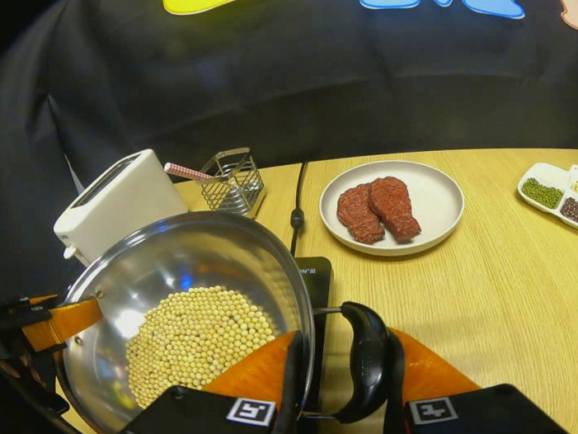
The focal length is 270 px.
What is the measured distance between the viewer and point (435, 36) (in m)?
0.329

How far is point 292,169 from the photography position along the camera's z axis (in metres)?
0.539

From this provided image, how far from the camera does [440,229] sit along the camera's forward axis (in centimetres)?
30.0

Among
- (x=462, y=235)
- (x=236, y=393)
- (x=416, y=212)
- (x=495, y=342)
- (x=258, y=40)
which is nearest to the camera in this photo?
(x=236, y=393)

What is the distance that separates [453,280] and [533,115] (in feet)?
1.632

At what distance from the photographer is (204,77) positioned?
47.6cm

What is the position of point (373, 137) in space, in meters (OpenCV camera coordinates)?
(0.171, -0.192, 0.513)

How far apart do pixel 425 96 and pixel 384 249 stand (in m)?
0.379

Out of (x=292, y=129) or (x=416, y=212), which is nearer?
(x=416, y=212)

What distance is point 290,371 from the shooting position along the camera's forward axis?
0.314ft

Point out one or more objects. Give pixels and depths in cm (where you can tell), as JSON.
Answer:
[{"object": "white toaster", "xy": [119, 201], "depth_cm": 31.6}, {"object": "steel pot", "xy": [165, 264], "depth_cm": 25.6}, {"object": "black induction cooktop", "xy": [315, 276], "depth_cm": 24.7}, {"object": "wooden table", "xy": [511, 305], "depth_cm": 18.9}, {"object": "wire utensil holder", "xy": [232, 181]}]

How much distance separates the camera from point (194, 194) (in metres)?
0.562

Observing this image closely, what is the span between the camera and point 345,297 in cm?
27.7

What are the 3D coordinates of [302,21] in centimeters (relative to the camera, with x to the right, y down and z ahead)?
(0.0, -41.6, 37.1)

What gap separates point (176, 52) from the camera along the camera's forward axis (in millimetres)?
434

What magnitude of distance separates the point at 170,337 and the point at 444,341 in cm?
26.1

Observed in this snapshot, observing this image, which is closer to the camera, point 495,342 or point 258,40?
point 495,342

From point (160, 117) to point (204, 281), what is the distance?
1.694 feet
